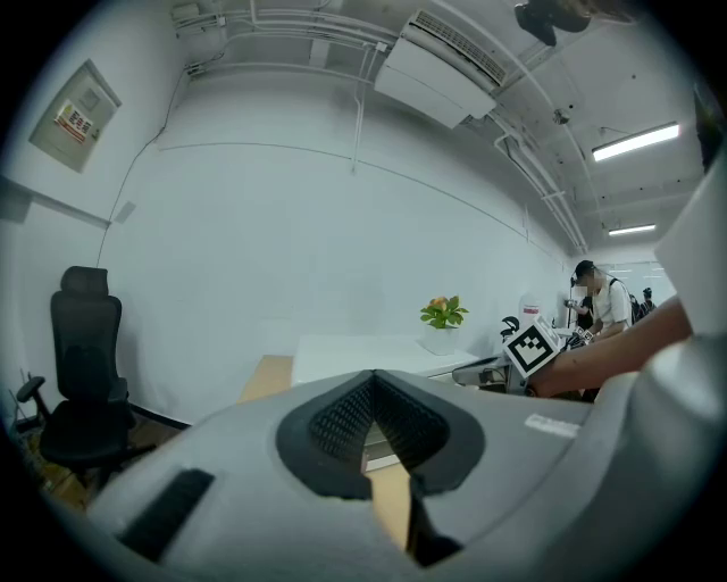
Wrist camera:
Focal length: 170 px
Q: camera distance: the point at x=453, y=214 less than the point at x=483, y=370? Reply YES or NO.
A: NO
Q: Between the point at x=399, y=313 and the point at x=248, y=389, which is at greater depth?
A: the point at x=399, y=313
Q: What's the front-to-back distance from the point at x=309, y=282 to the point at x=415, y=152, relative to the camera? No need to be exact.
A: 27 cm
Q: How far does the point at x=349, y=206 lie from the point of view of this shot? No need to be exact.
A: 110 cm
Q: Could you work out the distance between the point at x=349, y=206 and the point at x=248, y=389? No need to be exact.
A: 116 cm
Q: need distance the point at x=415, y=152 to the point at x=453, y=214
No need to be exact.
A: 66 cm
